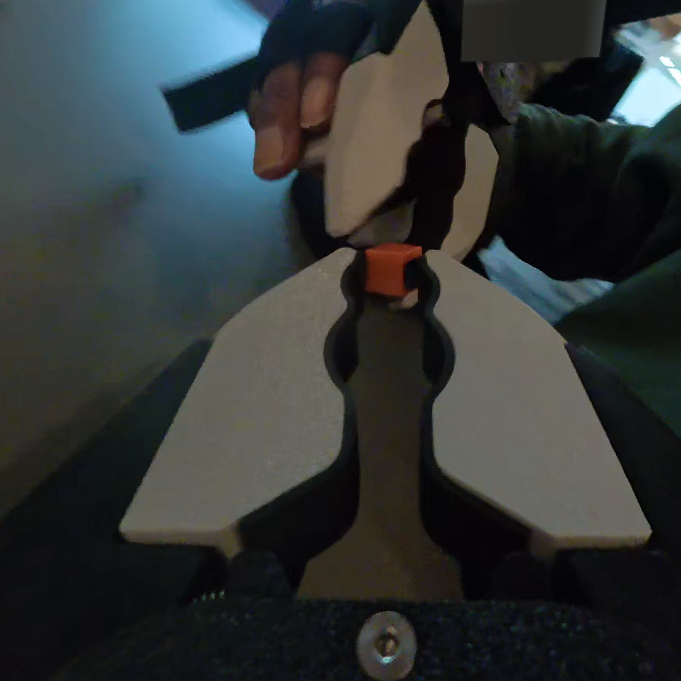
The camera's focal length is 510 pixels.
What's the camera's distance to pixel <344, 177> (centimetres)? About 13.7 cm.
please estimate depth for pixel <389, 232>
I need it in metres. 0.196 m, roughly.
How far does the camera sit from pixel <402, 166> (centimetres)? About 14.4 cm from the camera.
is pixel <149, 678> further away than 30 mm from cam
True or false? true
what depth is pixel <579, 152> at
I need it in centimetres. It's about 38.8 cm away.
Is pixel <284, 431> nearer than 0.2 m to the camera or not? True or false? true
